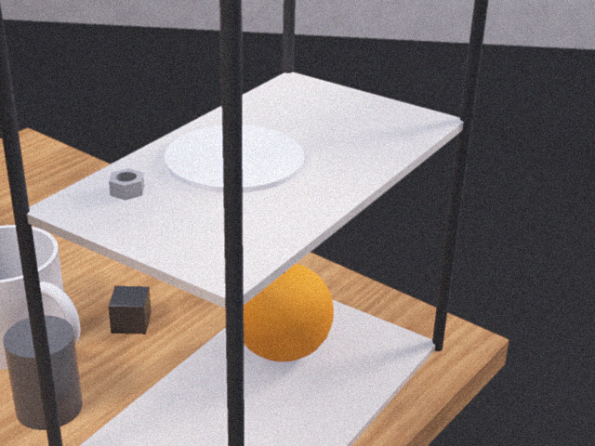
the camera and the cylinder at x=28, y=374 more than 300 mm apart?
Yes

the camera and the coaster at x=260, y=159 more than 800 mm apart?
No

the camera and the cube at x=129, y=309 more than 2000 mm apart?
No

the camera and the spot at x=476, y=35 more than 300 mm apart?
Yes

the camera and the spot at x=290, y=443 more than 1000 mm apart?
No

